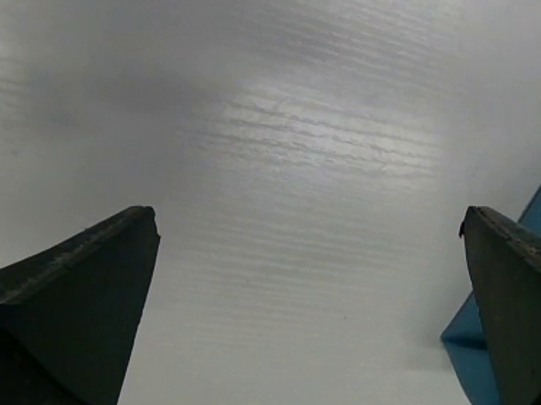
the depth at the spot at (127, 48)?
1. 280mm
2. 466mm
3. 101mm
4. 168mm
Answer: 4.
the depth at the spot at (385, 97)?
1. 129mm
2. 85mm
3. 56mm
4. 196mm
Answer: 4.
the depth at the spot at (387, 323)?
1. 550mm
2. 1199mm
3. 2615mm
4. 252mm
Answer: 4.
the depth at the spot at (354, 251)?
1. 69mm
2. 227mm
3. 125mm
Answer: 2.
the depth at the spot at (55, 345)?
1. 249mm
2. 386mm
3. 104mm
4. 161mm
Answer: 3.
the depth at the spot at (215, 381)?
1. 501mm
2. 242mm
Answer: 2.
